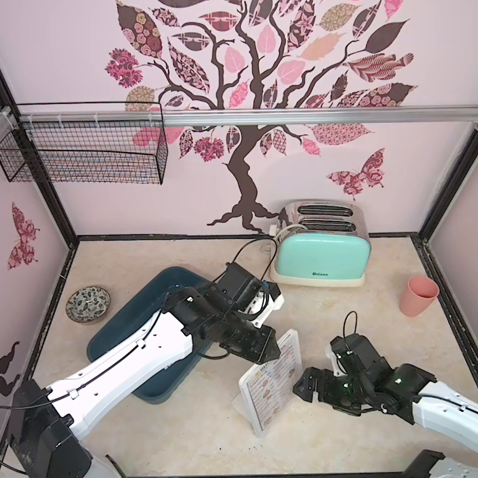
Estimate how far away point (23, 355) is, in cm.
98.6
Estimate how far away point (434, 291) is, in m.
0.980
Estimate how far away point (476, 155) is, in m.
1.020
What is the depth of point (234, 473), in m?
0.795
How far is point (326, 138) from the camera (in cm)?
103.1
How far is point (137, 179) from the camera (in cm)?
89.2
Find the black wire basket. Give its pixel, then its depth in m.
(71, 142), 0.963 m
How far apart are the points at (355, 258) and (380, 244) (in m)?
0.264
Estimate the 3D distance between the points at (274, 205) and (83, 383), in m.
0.892
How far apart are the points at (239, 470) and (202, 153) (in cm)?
80.8
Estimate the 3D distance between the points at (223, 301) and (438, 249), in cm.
96.7
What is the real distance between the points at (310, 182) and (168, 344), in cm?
81.6
